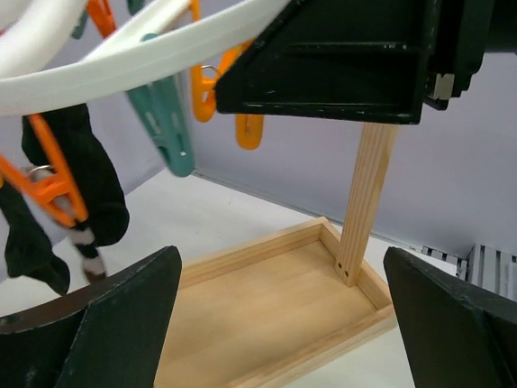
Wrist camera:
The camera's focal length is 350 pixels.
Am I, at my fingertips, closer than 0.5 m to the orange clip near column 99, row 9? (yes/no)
Yes

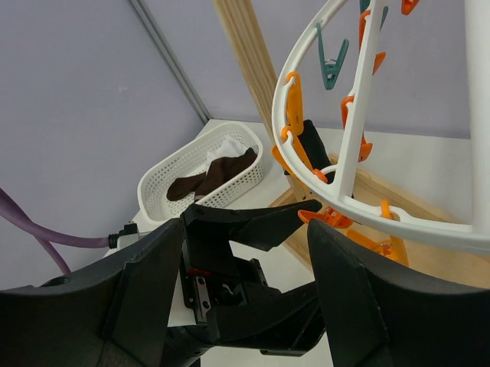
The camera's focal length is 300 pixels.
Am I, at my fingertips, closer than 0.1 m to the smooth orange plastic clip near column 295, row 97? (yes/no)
No

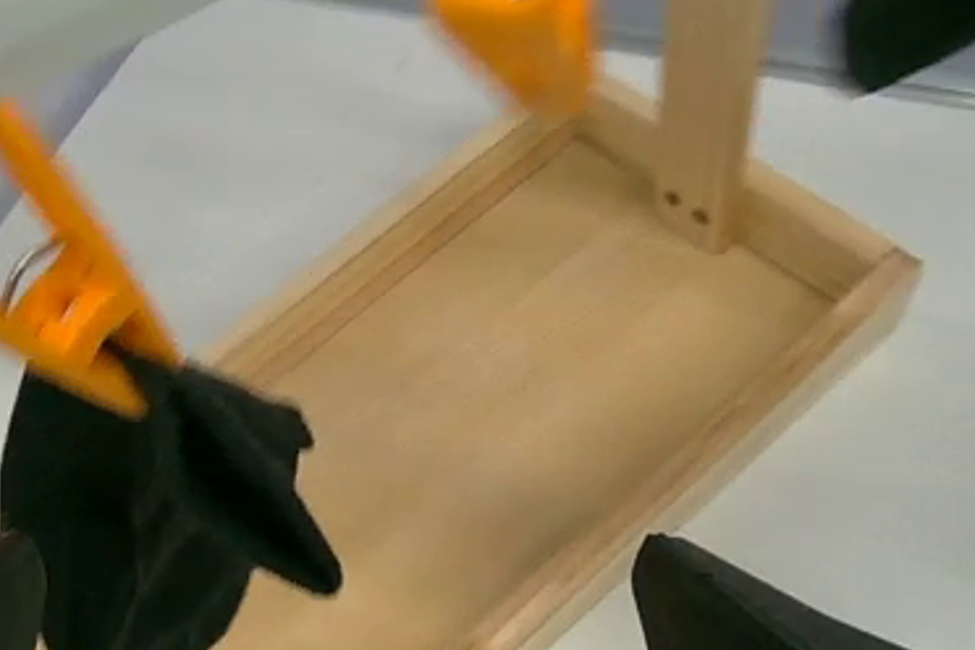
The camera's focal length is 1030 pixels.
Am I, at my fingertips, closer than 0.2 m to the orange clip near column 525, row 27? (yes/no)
Yes

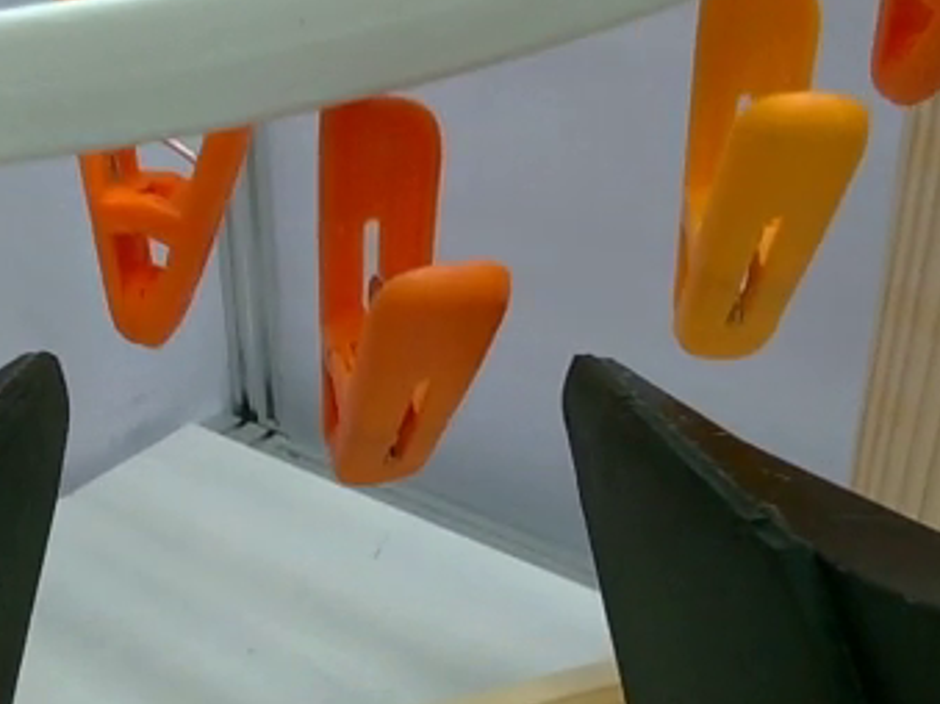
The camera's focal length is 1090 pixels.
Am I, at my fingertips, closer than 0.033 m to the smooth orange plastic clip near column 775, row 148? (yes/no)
No

